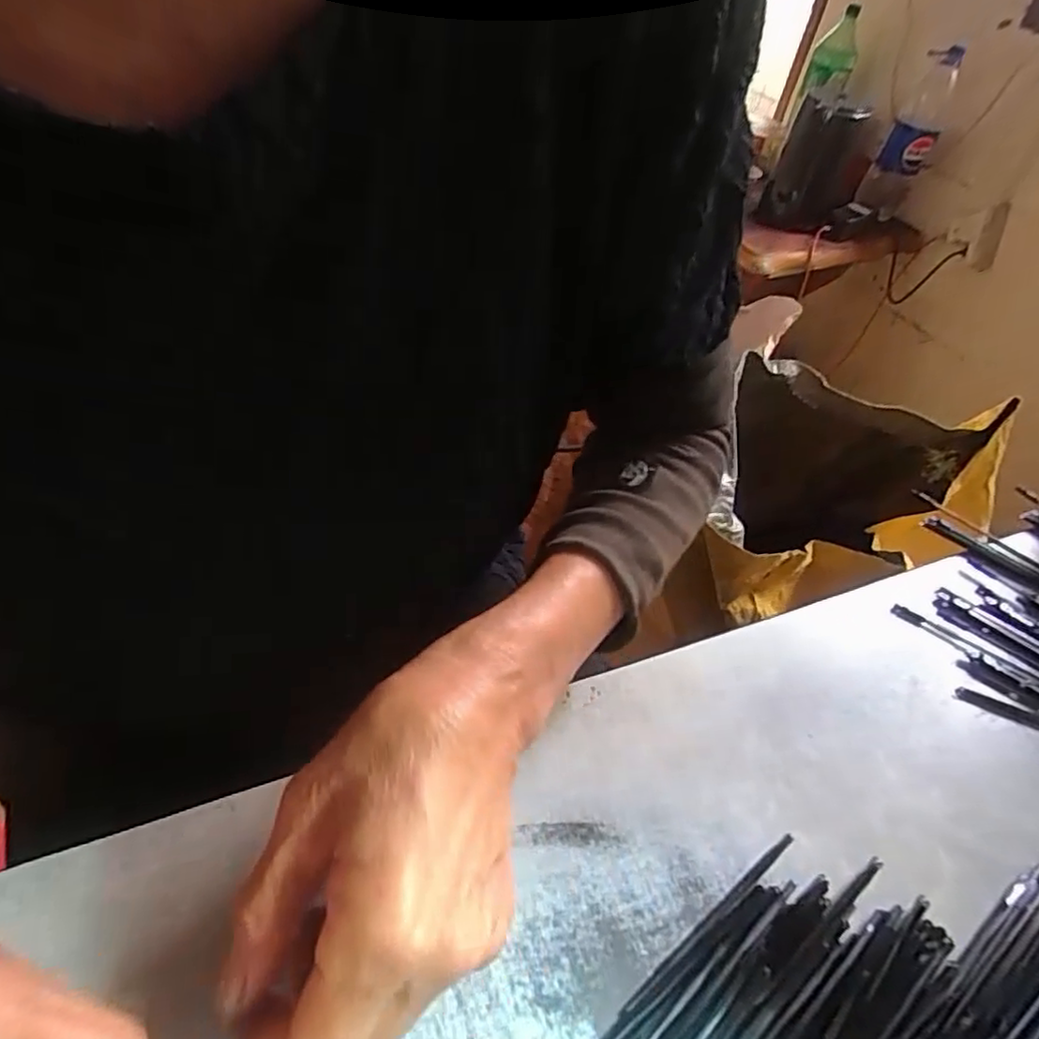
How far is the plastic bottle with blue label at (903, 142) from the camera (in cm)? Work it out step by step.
Edges: (959, 44), (874, 212)
Actual size ≈ 35.4 cm
Size in the image = sqrt((959 - 874)^2 + (212 - 44)^2) = 188 px
Focal length ≈ 650 px
Depth = focal length * actual size / size in the image = 650 * 35.4 / 188 = 122.4 cm
